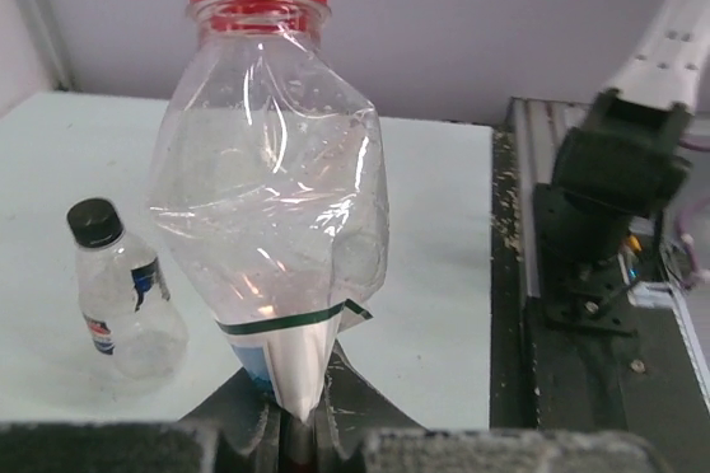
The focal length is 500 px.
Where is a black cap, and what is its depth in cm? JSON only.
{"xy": [94, 223], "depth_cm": 29.9}
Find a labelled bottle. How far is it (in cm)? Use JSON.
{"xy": [138, 327], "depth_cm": 34.7}
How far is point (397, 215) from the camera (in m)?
0.531
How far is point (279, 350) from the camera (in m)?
0.086
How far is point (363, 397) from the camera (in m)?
0.093
